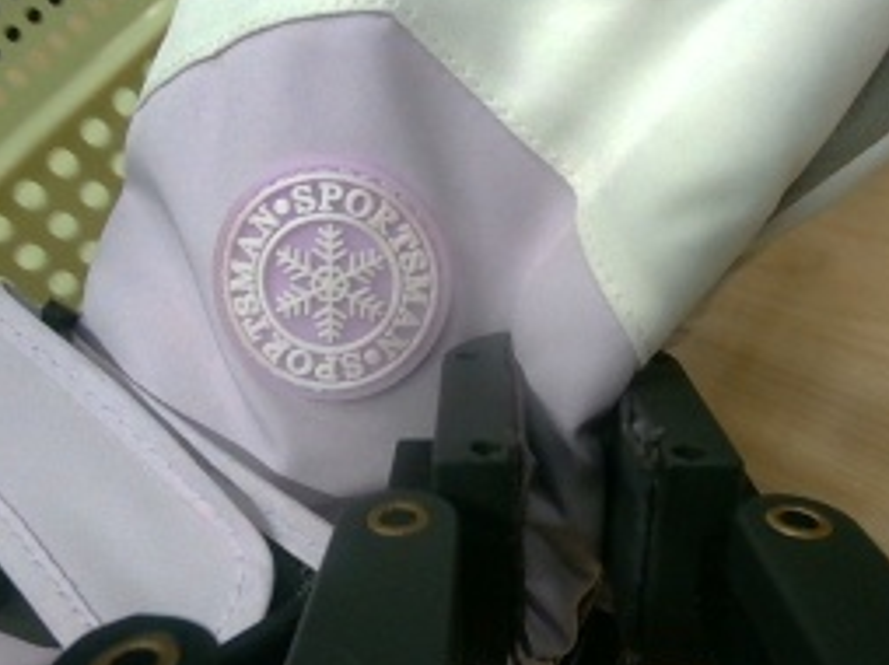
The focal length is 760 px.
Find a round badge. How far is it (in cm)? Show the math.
Pixel: (330, 281)
Edges: (330, 162), (330, 397)
Span in pixels = 397 - 162 = 235 px
Real span ≈ 2.9 cm
Distance from the camera = focal length * real span / span in pixels = 760 * 2.9 / 235 = 9.4 cm
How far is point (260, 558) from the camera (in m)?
0.087
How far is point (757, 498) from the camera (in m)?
0.076
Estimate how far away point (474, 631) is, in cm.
7.9
